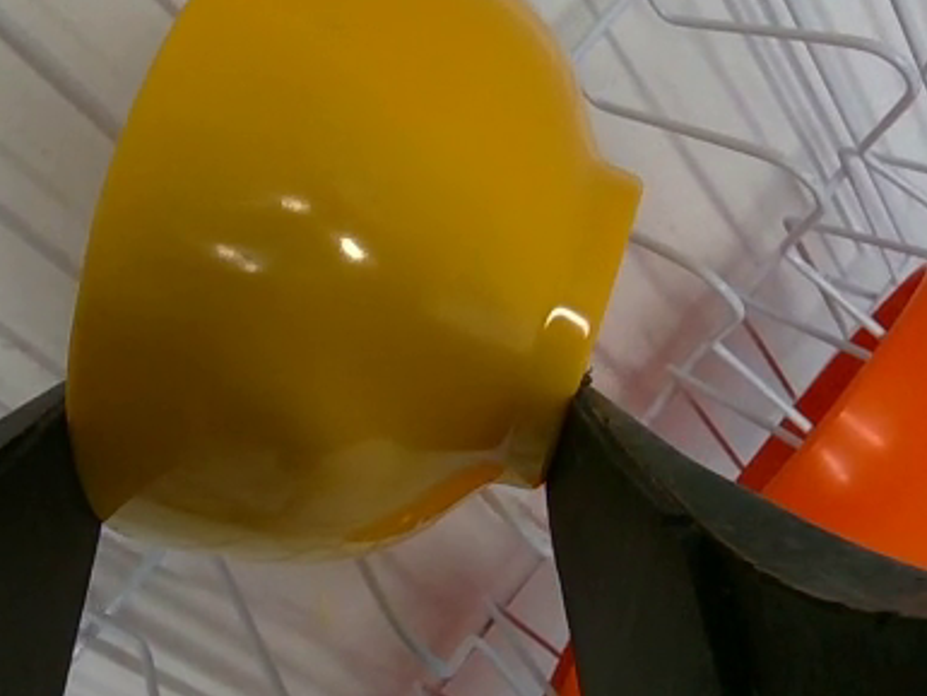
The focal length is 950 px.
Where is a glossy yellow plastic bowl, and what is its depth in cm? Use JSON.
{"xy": [364, 220], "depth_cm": 11.3}
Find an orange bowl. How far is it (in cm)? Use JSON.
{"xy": [913, 468], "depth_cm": 22.4}
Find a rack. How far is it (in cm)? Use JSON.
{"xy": [798, 75], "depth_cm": 31.4}
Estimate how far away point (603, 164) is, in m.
0.142
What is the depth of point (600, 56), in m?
0.273
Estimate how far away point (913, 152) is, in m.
0.357
